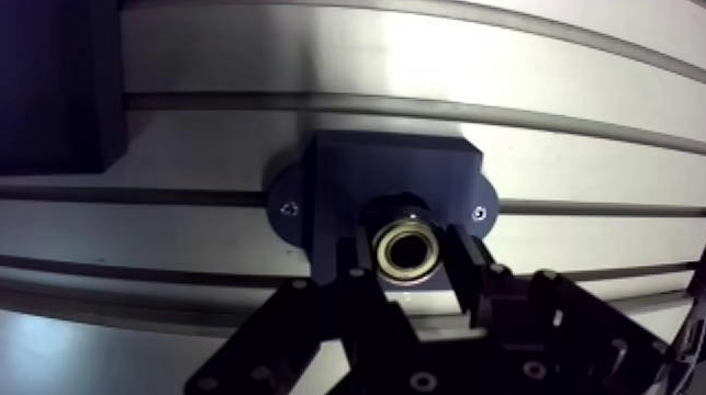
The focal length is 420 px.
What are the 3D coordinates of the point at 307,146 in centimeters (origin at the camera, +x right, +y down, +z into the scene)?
(-2.1, -2.4, 19.5)

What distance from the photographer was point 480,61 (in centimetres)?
19.0

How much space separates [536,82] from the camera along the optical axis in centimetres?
19.6

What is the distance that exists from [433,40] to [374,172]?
0.068 m

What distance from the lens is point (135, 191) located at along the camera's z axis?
7.97 inches

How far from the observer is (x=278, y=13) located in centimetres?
17.2

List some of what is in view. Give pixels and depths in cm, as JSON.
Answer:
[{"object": "worktop", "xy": [310, 57], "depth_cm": 18.1}, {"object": "rounded ear", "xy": [292, 204], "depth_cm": 19.9}, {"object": "bearing", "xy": [406, 248], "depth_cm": 18.2}, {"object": "dark tray", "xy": [43, 88], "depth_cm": 16.2}, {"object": "housing", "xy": [360, 177], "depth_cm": 18.2}]

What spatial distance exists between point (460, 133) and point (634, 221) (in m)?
0.150

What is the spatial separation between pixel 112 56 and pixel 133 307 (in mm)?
151

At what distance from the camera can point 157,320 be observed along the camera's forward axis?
22.5cm

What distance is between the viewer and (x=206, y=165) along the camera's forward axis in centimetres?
19.7

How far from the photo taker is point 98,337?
218mm

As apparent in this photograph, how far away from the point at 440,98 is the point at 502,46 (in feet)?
0.136

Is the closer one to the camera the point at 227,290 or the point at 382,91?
the point at 382,91

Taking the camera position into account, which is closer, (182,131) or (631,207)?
(182,131)

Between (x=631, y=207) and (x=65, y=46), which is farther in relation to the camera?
(x=631, y=207)

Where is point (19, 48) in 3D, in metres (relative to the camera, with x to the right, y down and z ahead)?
(-0.167, -0.076, 0.153)

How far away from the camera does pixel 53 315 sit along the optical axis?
211mm
